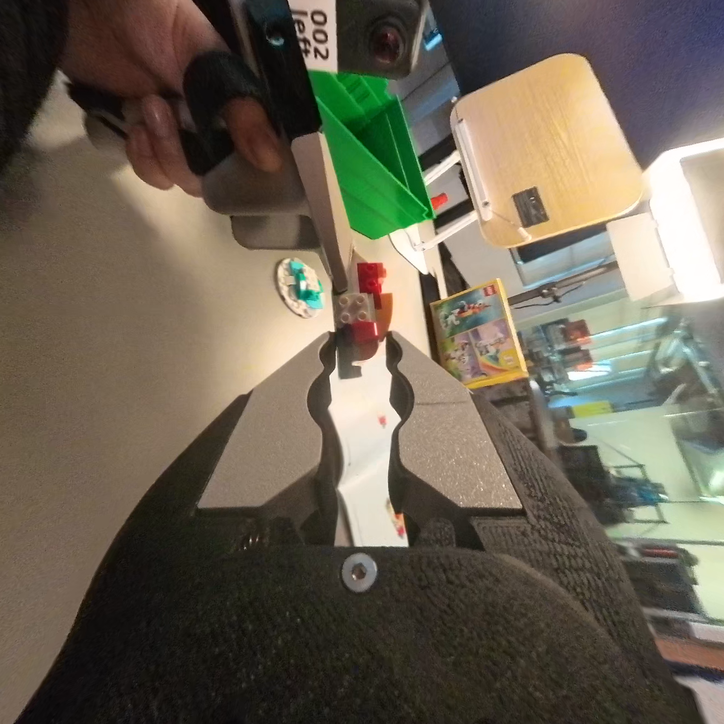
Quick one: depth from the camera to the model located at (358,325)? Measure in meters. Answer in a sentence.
From where the picture was taken, the model located at (358,325) is about 0.136 meters away.
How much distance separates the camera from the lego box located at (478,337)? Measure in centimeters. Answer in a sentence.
Relative to the camera, the lego box located at (478,337) sits at a depth of 57.5 centimeters.
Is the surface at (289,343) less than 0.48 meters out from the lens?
Yes
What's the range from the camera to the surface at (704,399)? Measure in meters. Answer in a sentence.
Looking through the camera, the surface at (704,399) is about 4.432 meters away.
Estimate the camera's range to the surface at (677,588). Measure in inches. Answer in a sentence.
The range from the camera to the surface at (677,588) is 55.0 inches.
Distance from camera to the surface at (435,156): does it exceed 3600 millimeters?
No
